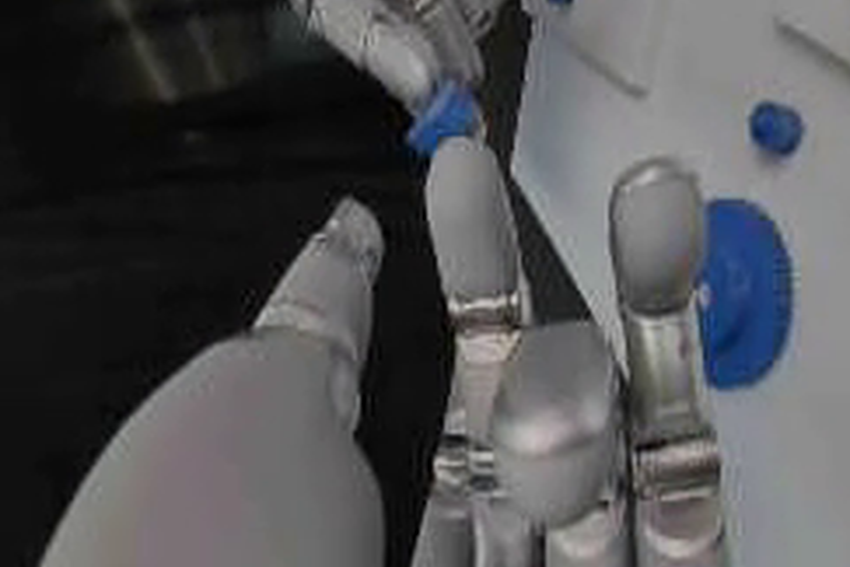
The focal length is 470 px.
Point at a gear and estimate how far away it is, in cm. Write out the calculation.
Location: (746, 295)
Edge pixels: (748, 201), (748, 386)
Span in pixels = 386 - 201 = 185 px
Physical span ≈ 5.5 cm
Depth = focal length × physical span / span in pixels = 470 × 5.5 / 185 = 14.0 cm
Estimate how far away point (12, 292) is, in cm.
97.4
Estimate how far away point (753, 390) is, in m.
0.152
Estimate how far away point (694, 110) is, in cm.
17.0
